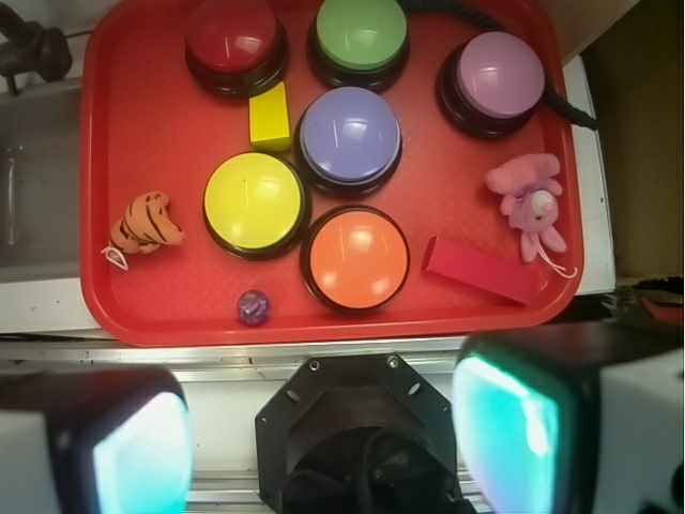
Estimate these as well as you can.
* **red tray (x, y):** x=130, y=311
* **the orange button at pixel x=355, y=258 depth:** 25 cm
* **camera-to-purple ball distance:** 27 cm
* **line length point x=294, y=284 to point x=253, y=144:** 11 cm
* **orange tiger (x, y):** x=146, y=222
